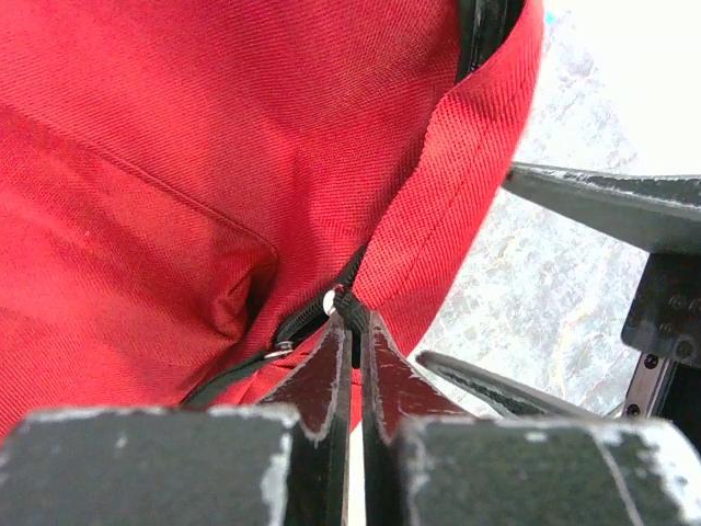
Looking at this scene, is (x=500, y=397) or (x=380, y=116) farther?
(x=380, y=116)

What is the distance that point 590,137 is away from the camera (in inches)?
25.86

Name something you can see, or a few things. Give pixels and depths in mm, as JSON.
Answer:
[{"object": "zipper", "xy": [300, 321], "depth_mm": 172}]

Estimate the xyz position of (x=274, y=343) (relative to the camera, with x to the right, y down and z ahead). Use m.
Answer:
(-0.029, 0.030, 0.180)

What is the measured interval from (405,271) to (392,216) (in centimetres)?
1.8

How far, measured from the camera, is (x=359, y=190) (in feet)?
0.551

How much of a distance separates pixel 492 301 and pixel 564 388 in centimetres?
13.1

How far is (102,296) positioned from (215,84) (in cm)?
9.0

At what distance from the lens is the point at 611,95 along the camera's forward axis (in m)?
0.705

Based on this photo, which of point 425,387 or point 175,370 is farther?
point 175,370

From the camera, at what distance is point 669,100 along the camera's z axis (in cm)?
67.6

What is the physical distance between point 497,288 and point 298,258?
37.4cm

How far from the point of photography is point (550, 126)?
24.47 inches

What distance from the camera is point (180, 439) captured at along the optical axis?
3.3 cm

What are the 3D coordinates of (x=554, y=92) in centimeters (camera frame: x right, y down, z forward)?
(28.3, -23.6, 64.5)

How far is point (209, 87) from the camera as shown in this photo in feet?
0.580

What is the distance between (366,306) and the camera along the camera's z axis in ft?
0.486

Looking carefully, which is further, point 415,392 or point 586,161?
point 586,161
